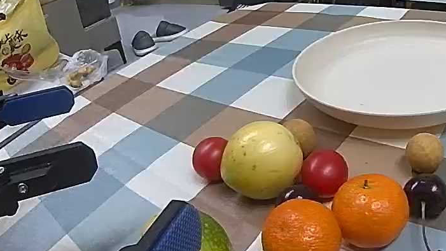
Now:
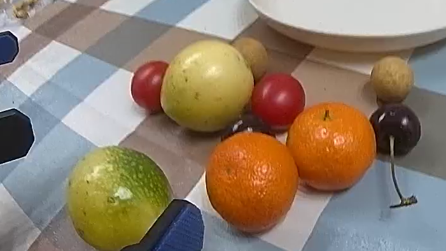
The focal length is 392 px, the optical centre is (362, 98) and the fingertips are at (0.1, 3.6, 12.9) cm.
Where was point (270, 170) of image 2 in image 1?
[317, 229]
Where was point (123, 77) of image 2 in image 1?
[183, 150]
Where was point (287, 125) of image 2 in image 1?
[333, 193]
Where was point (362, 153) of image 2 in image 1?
[396, 216]
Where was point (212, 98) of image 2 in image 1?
[267, 170]
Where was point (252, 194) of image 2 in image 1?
[302, 249]
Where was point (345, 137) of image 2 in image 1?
[382, 202]
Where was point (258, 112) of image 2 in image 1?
[307, 182]
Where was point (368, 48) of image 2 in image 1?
[404, 125]
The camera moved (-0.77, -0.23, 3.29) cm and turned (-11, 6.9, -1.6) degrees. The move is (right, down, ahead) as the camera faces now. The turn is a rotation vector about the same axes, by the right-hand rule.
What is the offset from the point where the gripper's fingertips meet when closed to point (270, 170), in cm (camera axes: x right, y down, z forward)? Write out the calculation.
Match in image 1: (317, 229)
Lens distortion: too large to triangulate
Depth by eye ≈ 15.8 cm
Right of the camera = (x - centre x) · depth / focal length = (270 - 362) · 15.8 / 392 = -3.7 cm
Down from the camera = (y - centre y) · depth / focal length = (170 - 98) · 15.8 / 392 = 2.9 cm
From the fingertips = (right, down, depth) - fingertips = (-3.7, 2.9, 15.8) - (0.1, 3.6, 12.9) = (-3.8, -0.7, 2.9) cm
Is that point where the fingertips would close? no
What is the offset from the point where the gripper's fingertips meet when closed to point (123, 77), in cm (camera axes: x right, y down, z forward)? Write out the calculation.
Match in image 1: (183, 150)
Lens distortion: too large to triangulate
Depth by eye ≈ 26.6 cm
Right of the camera ≈ -18.8 cm
Down from the camera ≈ -1.6 cm
From the fingertips = (right, down, depth) - fingertips = (-18.8, -1.6, 26.6) - (0.1, 3.6, 12.9) = (-18.9, -5.2, 13.7) cm
Is that point where the fingertips would close? no
